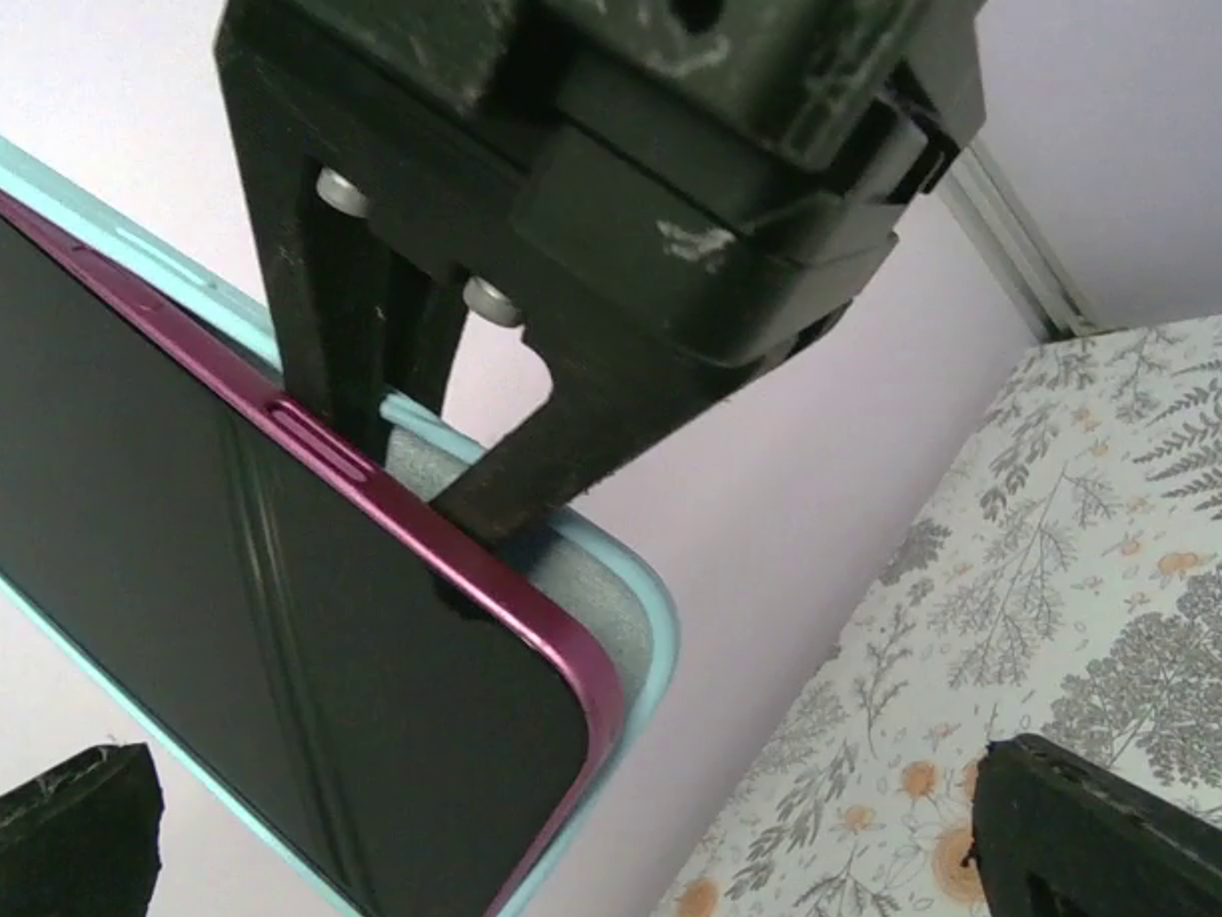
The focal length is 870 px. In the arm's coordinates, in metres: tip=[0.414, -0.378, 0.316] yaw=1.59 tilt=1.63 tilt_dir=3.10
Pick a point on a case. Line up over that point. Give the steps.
Case: at (635, 610)
Where the gripper would land: below the image
Gap right in the image ≈ 0.014 m
Gap up in the image ≈ 0.020 m
Image right, in the arm's axes = (cos(yaw), sin(yaw)) = (cos(1.59), sin(1.59)) = (-0.019, 1.000)
Image up, in the arm's axes = (-sin(yaw), cos(yaw)) = (-1.000, -0.019)
Move = gap right · image right + gap up · image up = 0.014 · (-0.019, 1.000) + 0.020 · (-1.000, -0.019) = (-0.020, 0.014) m
Target = tip + move = (0.414, -0.378) + (-0.020, 0.014) = (0.394, -0.364) m
Length of the move = √((-0.020)² + 0.014²) = 0.024 m
Already lined up (within 0.02 m)? 0.024 ≥ 0.02, so no
